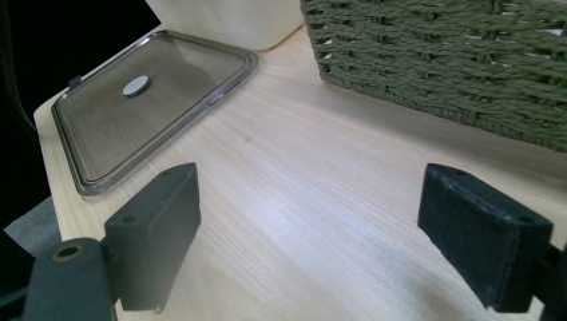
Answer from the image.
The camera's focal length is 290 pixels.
Question: Let me know how far beyond the basket wall at (433, 66) the lid at (100, 146) sits along the viewing direction. I need it in mm. Reply in plain English.
Answer: Around 140 millimetres, I think.

Question: Is it the case that the spot at (122, 257) is closer to the camera than the spot at (211, 285)? Write 1 for yes and 0 for no.
Answer: 1

Question: camera to the spot at (277, 266) distance pls
I need it in mm. Reply in plain English.
Answer: Depth: 148 millimetres.

Question: Not the pixel distance, the real one: how far is the spot at (459, 151) from the basket wall at (433, 66) in mm? Reply in plain English.
Answer: Just about 47 millimetres.

Question: Is the spot at (276, 126) more remote from the camera than the spot at (56, 179)? Write 1 for yes and 0 for no.
Answer: 0

Question: How far is the lid at (100, 146) away from the spot at (416, 183) in mm? Reply in plain English.
Answer: ~292 millimetres

